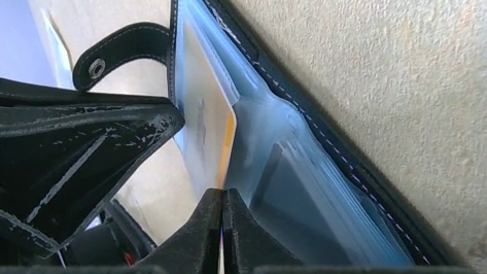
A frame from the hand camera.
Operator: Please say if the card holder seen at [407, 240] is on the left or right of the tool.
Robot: Right.
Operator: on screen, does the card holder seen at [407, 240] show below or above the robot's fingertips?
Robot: Below.
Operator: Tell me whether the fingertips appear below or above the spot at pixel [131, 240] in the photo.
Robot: Above.
